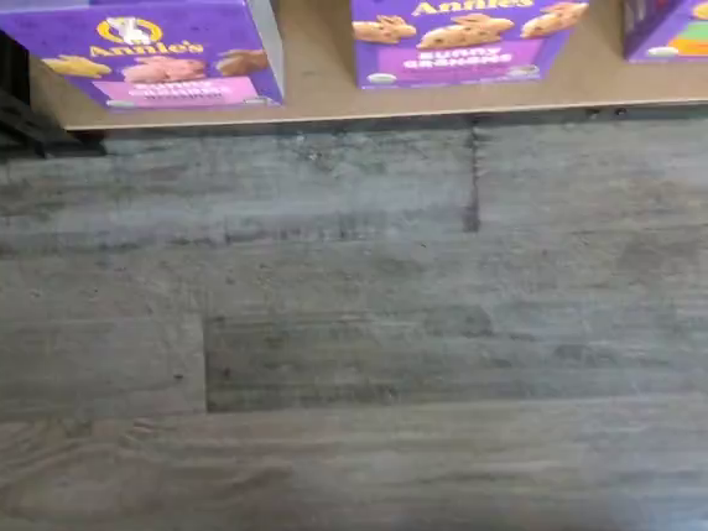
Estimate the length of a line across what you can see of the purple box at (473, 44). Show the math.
Real span ≈ 13.6 cm
Edge pixels: (355, 44), (562, 44)
Span in pixels = 562 - 355 = 207 px
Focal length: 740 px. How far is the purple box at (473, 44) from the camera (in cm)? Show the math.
Distance from the camera = focal length · real span / span in pixels = 740 · 13.6 / 207 = 48.6 cm
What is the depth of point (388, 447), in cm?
62.8
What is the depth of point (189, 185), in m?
0.651
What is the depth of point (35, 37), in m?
0.418
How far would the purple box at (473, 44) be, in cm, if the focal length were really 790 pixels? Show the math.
Distance from the camera = focal length · real span / span in pixels = 790 · 13.6 / 207 = 51.9 cm
